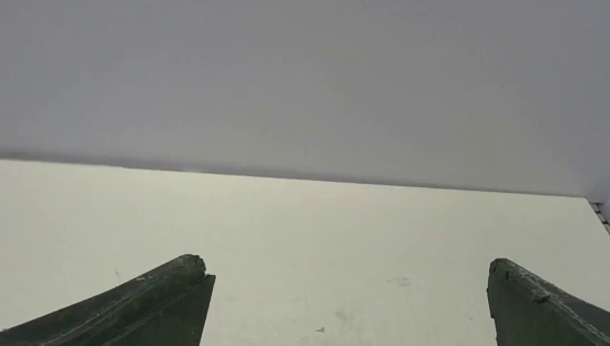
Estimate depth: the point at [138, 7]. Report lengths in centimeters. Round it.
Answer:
59
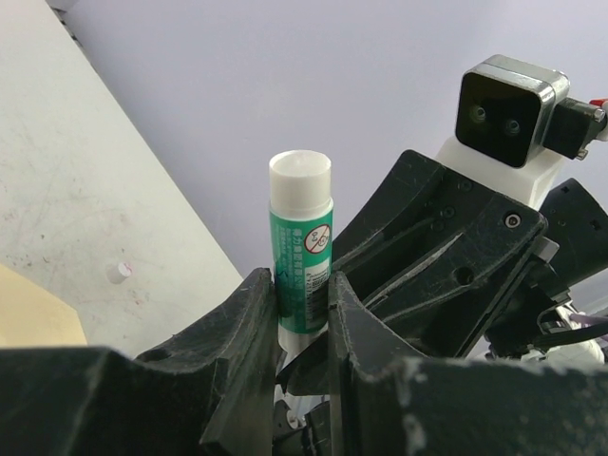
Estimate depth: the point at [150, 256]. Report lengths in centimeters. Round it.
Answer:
59
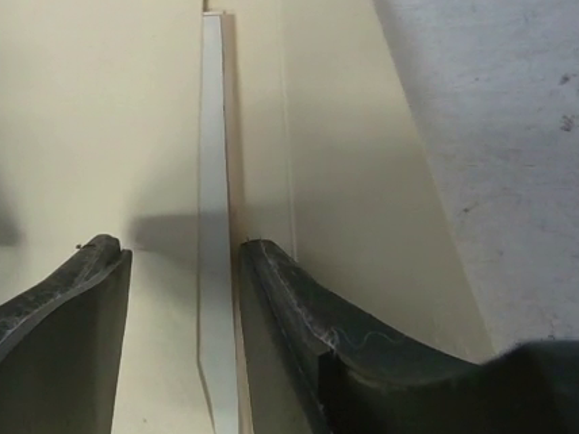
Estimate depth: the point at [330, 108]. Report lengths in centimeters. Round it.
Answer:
13
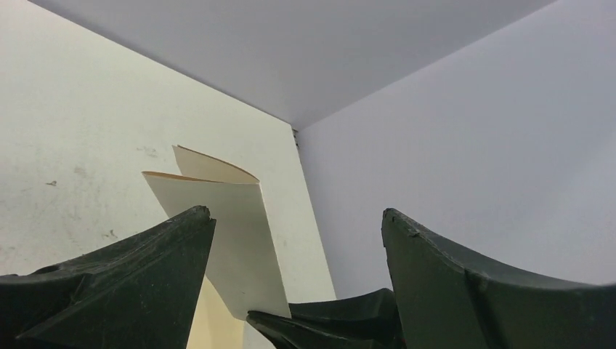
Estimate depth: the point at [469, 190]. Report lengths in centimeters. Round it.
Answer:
79
